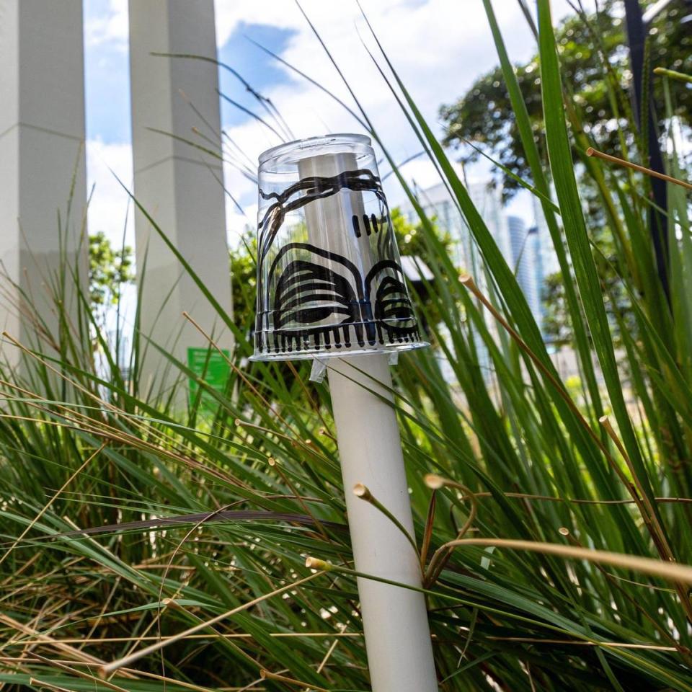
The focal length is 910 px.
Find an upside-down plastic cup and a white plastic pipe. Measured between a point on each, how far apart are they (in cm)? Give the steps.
Upside-down plastic cup: pixel (328, 256), depth ≈ 46.8 cm
White plastic pipe: pixel (374, 471), depth ≈ 45.8 cm
Gap in the image plane ≈ 11.2 cm
Depth gap = 46.8 - 45.8 = 1.0 cm
Distance = √(gap in the image plane² + depth gap²) = √(11.2² + 1.0²) = 11.2 cm
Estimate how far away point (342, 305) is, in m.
0.459
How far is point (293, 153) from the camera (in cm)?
48.1
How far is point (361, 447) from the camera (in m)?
0.460
